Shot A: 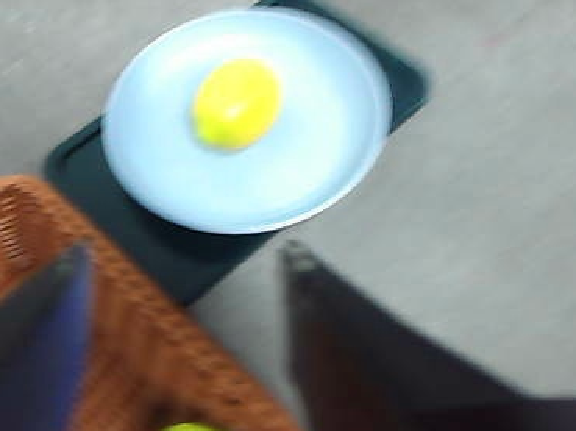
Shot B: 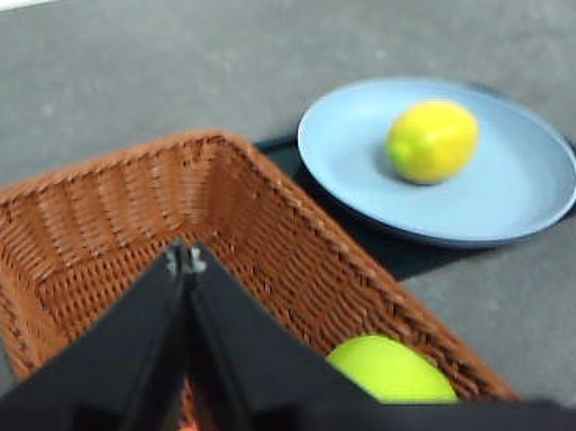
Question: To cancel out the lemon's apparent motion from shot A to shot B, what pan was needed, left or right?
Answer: Right.

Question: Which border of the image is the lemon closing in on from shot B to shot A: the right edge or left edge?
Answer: Left edge.

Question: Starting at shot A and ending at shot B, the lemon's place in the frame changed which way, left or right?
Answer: Right.

